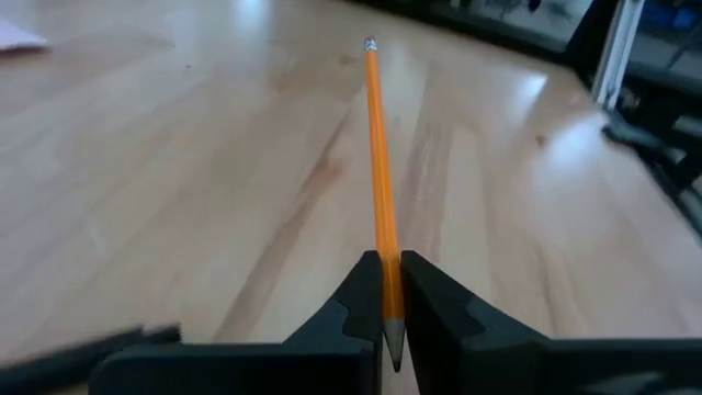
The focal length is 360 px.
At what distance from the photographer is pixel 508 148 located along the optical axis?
24.9cm

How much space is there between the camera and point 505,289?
0.492 ft

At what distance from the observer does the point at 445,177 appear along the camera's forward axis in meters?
0.20

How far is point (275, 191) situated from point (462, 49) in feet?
1.12

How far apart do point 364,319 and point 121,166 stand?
14.4 cm

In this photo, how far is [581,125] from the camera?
12.31 inches

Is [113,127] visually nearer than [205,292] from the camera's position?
No

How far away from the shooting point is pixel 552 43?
464 millimetres

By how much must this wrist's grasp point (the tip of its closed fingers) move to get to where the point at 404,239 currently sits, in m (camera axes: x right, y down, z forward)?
(0.012, -0.002, 0.050)

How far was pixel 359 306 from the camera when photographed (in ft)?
0.23

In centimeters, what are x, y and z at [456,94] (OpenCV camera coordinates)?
(8.8, -9.1, 30.3)

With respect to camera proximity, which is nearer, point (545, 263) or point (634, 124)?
point (545, 263)

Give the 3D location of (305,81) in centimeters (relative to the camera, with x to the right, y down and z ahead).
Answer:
(-3.5, -8.7, 25.9)

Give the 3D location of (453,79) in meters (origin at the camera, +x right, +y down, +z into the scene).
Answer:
(0.093, -0.113, 0.330)

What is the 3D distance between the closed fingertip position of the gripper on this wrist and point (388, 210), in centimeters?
1.7

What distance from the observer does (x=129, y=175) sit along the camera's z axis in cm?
15.3

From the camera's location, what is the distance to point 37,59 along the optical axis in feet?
0.67

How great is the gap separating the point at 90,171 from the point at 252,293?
93 mm

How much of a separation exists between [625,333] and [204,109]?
233 mm

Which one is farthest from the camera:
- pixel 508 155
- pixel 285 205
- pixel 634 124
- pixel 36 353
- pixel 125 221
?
pixel 634 124

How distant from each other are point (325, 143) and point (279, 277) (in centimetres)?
9.6

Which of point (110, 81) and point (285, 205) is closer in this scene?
point (285, 205)

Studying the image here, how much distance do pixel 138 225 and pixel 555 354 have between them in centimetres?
14.3

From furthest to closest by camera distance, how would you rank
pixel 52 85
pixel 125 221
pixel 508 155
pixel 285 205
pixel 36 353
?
1. pixel 508 155
2. pixel 52 85
3. pixel 285 205
4. pixel 125 221
5. pixel 36 353

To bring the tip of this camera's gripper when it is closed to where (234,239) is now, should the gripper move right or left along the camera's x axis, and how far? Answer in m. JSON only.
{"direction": "left", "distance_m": 0.057}

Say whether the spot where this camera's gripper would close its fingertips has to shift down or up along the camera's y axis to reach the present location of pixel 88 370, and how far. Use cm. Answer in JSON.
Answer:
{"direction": "down", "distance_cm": 2.7}

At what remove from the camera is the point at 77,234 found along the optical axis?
0.13m
